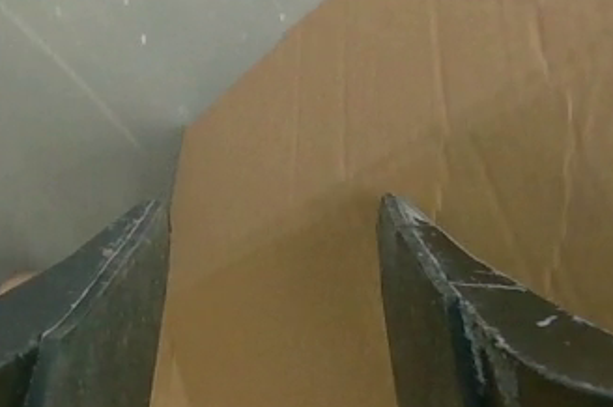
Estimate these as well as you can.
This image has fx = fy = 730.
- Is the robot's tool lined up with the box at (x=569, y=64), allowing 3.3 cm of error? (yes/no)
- No
